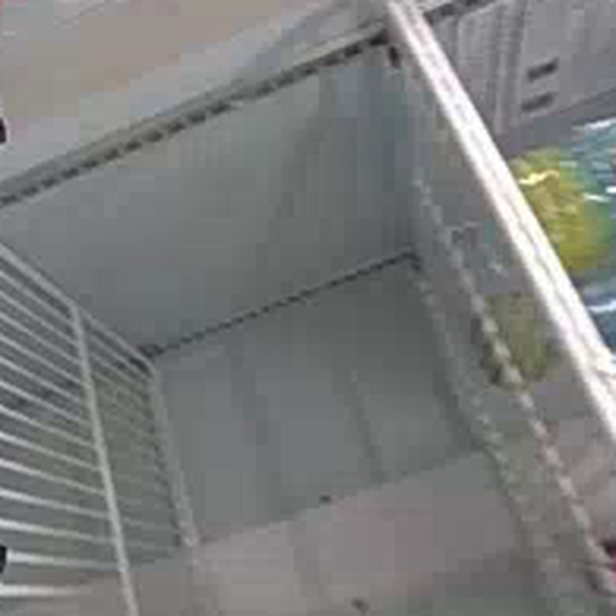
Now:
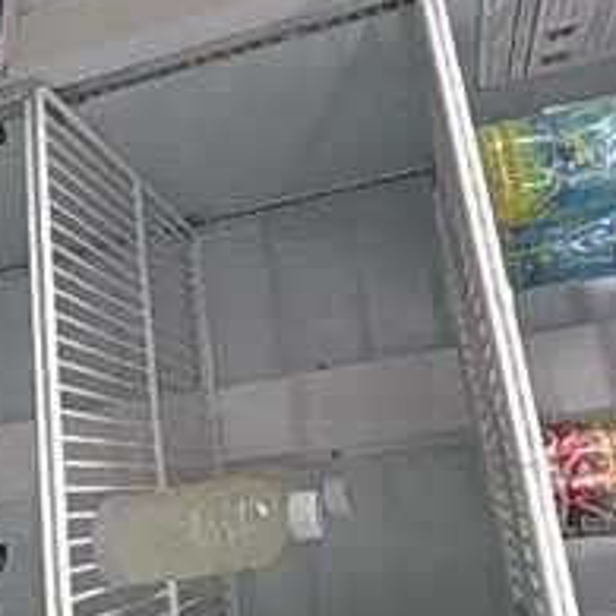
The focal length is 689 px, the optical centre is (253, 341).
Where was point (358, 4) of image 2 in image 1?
[314, 54]
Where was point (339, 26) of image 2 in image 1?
[292, 85]
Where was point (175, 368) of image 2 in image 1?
[148, 530]
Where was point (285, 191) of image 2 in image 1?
[250, 300]
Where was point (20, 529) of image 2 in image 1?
out of view
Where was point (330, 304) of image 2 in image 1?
[321, 423]
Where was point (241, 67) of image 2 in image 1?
[184, 150]
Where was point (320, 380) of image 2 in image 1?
[327, 517]
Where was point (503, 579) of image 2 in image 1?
out of view
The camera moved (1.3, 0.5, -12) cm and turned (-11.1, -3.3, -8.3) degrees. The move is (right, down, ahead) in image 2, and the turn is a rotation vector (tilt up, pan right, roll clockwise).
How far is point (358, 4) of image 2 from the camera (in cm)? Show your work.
In image 1: (314, 54)
Lens distortion: small
With the camera's turn undone = (314, 54) rotated by (11.1, 3.3, 8.3) degrees = (419, -105)
Shift in y = -105 − 4 = -109 px
Pixels from centre = -105 − 341 = -446 px
Depth = (focal length × move down − pixels from centre × move ahead) / shift = (689 × 0.5 − (-446) × (-12)) / (-109) = (344.5 − 5352) / (-109) = -5007.5 / (-109) = 45.9 cm
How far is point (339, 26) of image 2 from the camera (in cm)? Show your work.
In image 1: (292, 85)
Lens distortion: small
With the camera's turn undone = (292, 85) rotated by (11.1, 3.3, 8.3) degrees = (389, -70)
Shift in y = -70 − 26 = -96 px
Pixels from centre = -70 − 341 = -411 px
Depth = (focal length × move down − pixels from centre × move ahead) / shift = (689 × 0.5 − (-411) × (-12)) / (-96) = (344.5 − 4932) / (-96) = -4587.5 / (-96) = 47.8 cm
